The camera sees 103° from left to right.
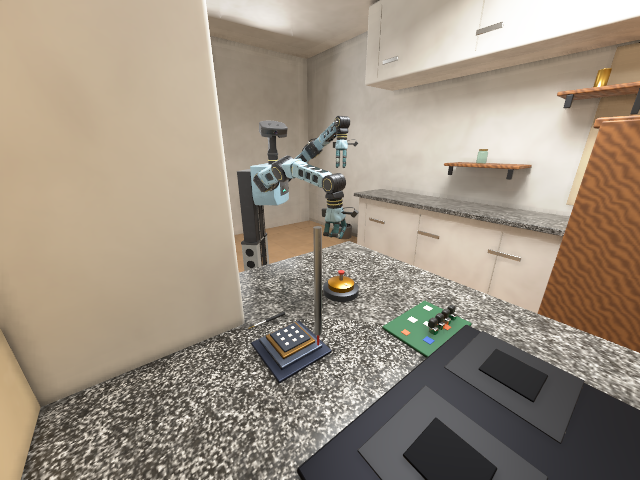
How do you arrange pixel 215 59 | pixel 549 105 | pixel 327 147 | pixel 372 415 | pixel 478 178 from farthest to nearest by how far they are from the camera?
pixel 327 147 → pixel 215 59 → pixel 478 178 → pixel 549 105 → pixel 372 415

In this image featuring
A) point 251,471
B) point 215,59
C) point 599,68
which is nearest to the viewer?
point 251,471

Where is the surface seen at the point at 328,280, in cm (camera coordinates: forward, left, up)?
(108.2, -3.6, -17.1)

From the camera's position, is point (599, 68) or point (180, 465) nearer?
point (180, 465)

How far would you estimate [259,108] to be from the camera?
14.207ft

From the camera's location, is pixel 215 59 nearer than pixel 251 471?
No

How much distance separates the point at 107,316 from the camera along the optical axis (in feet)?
2.094

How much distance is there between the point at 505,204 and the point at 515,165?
495mm

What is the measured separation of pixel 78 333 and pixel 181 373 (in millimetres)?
259

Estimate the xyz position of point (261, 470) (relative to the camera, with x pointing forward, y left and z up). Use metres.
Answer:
(0.485, 0.111, -0.437)

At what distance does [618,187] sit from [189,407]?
200.7cm

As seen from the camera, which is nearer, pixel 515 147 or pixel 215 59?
pixel 515 147

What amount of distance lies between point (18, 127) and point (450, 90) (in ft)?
11.269

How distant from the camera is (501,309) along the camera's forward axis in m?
0.968

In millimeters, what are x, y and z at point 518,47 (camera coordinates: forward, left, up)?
(1952, -1516, 1470)

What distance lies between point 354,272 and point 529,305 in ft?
6.437

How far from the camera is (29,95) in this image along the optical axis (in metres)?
0.472

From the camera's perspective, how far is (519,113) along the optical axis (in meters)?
2.417

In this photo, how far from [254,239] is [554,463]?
150.8 centimetres

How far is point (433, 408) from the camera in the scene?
1.893 ft

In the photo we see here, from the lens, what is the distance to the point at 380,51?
112.41 inches

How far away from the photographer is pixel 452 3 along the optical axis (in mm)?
2219

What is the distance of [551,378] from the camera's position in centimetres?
65.2
